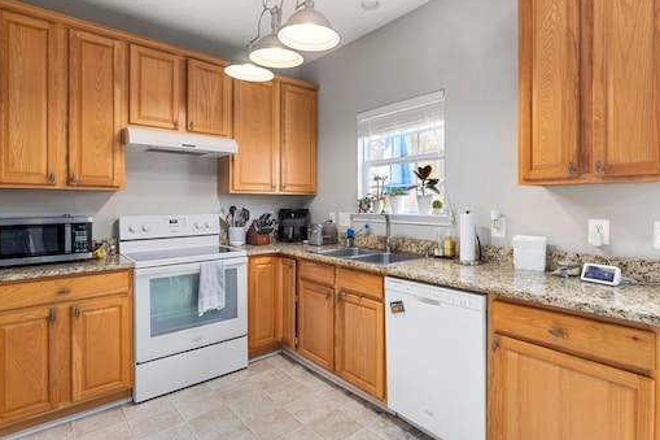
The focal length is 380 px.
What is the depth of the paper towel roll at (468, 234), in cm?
226.8
